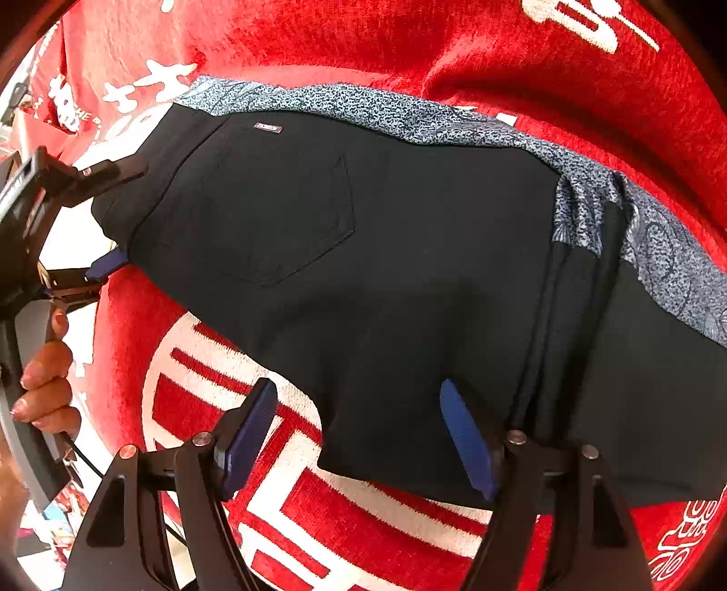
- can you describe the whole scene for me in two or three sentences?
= a black garment with a pocket and a grey patterned lining is laid out on a red cloth with white designs. dark gripper jaws with blue pads reach in from the bottom edge. on the left, a hand is holding another dark gripper that's close to the garment's edge.
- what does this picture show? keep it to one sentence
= it shows a black piece of clothing lying on a red and white patterned cloth, with hand-held style grippers around it.
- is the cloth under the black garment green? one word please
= no
- From this vantage point, how far off is the point at 409,118 in centimetres? Number only.
= 14.0
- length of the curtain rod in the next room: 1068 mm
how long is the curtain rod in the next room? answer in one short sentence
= the curtain rod is 1068 mm long.
